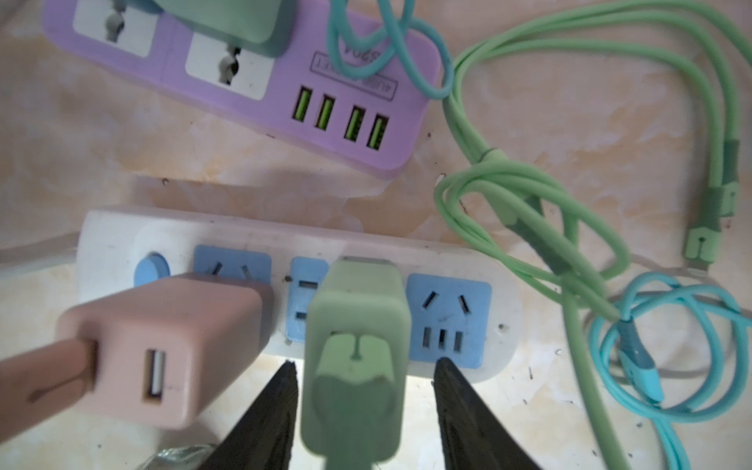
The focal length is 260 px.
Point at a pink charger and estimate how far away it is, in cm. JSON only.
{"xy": [171, 337], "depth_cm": 6.6}
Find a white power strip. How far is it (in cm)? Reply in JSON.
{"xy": [122, 232], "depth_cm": 11.2}
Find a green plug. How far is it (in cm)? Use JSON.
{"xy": [353, 326], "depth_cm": 7.0}
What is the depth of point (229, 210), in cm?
13.8
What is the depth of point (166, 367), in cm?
6.5
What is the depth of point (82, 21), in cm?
10.6
